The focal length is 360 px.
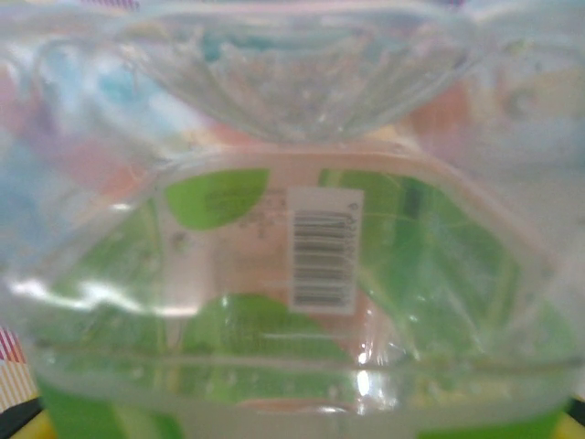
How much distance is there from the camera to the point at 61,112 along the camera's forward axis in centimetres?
38.2

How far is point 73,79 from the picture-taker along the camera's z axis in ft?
1.27

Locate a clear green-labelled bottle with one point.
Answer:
(302,274)

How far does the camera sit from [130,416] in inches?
2.29
